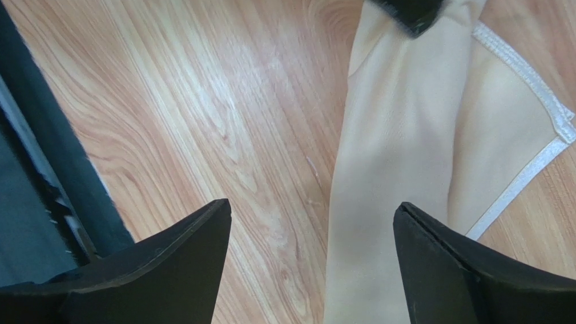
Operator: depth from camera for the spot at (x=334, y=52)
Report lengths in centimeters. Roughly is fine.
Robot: 20 centimeters
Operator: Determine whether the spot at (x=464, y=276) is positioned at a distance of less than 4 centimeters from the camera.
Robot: nope
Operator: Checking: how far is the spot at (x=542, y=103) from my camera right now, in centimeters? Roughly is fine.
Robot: 19 centimeters
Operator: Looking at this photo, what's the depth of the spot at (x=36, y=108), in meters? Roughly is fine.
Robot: 0.23 meters
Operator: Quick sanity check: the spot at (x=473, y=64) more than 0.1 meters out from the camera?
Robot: yep
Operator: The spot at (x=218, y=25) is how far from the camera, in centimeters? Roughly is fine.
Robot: 21 centimeters
